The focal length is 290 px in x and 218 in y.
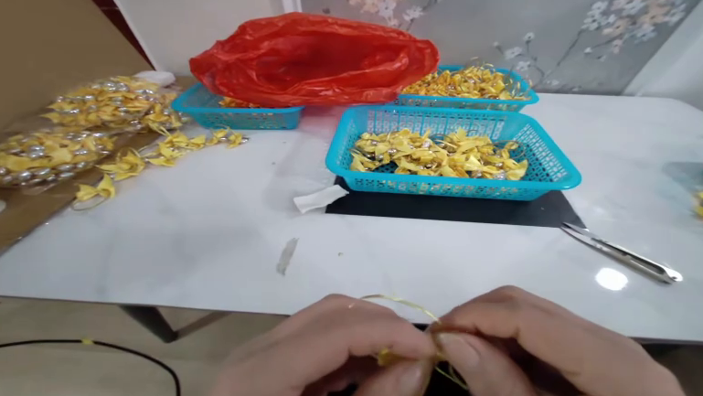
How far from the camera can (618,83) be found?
22.00 inches

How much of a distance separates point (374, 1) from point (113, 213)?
597 millimetres

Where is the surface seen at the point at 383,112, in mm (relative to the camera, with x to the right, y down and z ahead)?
(50, -180, 437)

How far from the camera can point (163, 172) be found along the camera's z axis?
1.320ft

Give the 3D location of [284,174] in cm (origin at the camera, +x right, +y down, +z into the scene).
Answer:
(-9.0, -4.4, 39.6)

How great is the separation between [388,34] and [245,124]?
30.0 cm

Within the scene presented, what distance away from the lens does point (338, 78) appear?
0.40 meters

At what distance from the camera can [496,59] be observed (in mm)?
539

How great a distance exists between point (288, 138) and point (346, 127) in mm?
128

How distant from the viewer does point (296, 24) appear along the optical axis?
0.39 meters

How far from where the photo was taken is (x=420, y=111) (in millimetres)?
427

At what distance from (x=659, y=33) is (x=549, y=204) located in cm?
54.0

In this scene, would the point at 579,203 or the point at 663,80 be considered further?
the point at 663,80

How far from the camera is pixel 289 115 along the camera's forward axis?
453 millimetres

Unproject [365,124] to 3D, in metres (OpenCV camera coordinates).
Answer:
(0.022, -0.156, 0.444)

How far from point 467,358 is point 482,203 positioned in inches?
10.32

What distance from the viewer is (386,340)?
12.2 cm

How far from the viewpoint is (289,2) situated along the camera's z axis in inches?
18.91

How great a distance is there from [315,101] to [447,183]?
246 mm
